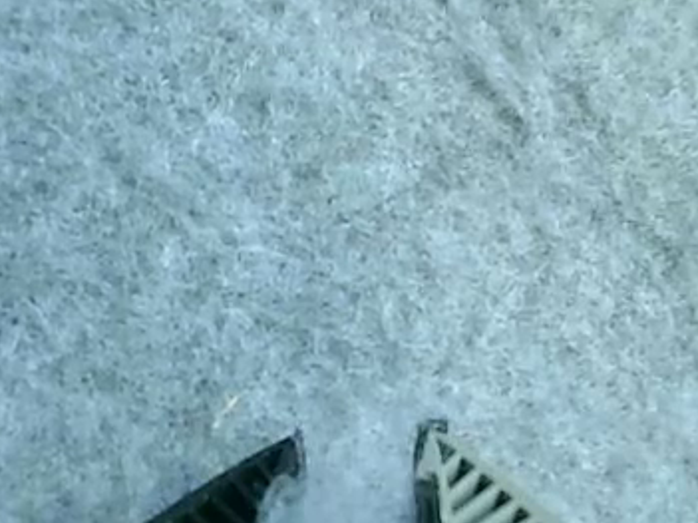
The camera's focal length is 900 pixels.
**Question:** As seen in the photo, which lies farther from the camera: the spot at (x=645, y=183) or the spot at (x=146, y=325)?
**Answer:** spot at (x=645, y=183)

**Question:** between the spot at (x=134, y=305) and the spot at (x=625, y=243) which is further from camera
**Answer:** spot at (x=625, y=243)

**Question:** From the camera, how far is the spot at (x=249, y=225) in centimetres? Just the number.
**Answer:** 14.3

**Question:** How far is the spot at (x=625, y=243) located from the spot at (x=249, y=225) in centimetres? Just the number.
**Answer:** 6.7

